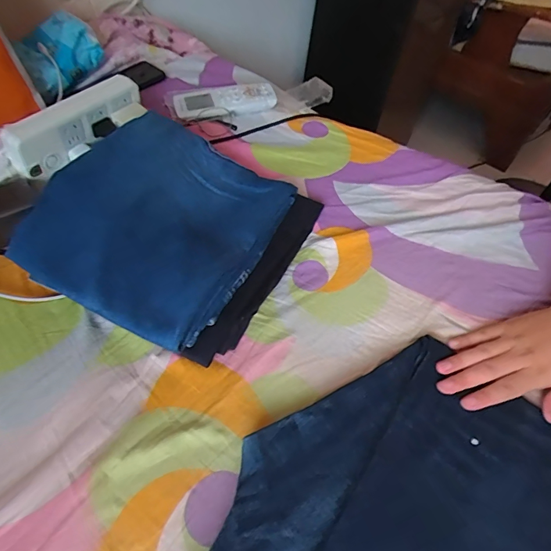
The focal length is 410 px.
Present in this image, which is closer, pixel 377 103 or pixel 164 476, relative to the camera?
pixel 164 476

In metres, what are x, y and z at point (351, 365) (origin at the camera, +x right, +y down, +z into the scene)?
(0.079, 0.094, 0.423)

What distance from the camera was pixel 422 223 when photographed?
20.78 inches

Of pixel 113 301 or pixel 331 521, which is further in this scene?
pixel 113 301

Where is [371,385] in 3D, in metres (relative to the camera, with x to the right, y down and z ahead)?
(0.093, 0.107, 0.396)

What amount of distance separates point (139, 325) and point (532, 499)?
1.217 ft

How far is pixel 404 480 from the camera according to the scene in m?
0.347

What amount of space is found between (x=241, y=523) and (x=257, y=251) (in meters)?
0.264

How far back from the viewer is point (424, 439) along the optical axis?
37.1 centimetres

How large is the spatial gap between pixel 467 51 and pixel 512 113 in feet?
0.832

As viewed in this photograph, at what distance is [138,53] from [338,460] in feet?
2.271

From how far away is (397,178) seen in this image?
1.893ft

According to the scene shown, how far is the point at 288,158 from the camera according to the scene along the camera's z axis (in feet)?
1.937

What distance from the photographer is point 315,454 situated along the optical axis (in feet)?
1.162

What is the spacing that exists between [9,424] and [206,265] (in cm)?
23.1

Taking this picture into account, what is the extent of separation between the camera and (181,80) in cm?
66.3

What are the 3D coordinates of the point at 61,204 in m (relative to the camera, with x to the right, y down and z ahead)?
(-0.223, -0.074, 0.420)

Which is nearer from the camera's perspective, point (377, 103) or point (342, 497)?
point (342, 497)

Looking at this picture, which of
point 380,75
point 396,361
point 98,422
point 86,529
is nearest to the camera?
point 86,529

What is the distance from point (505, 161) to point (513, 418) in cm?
140.2

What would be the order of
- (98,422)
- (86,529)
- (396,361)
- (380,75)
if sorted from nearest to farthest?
(86,529), (98,422), (396,361), (380,75)

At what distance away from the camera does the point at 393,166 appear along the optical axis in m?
0.591

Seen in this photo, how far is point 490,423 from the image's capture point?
1.248 ft
